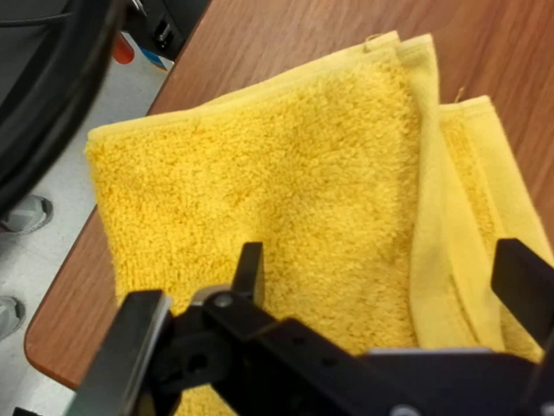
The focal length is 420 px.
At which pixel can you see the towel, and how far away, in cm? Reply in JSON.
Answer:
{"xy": [307, 190], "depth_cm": 18.1}

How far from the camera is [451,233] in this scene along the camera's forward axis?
17.0cm

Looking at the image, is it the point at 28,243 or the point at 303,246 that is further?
the point at 28,243

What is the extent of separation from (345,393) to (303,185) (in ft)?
0.382

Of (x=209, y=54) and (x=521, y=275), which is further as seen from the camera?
(x=209, y=54)

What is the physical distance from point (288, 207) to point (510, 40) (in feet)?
0.438

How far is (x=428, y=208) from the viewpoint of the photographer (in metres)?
0.167

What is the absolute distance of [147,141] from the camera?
19.1 centimetres

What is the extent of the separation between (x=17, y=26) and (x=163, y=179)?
0.171 m

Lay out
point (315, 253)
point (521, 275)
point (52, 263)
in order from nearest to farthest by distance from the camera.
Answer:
point (521, 275), point (315, 253), point (52, 263)

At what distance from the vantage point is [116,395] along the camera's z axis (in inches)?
3.30

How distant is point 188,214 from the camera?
0.616ft

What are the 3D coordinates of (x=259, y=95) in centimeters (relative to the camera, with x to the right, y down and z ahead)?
(-0.7, -5.0, 18.9)

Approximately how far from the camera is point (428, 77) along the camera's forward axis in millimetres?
174

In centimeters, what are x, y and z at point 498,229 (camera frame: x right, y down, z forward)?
(9.3, 0.9, 17.2)

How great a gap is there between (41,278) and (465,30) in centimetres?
98.5

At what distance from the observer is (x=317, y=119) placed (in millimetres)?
183

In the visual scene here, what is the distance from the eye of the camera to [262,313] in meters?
0.108
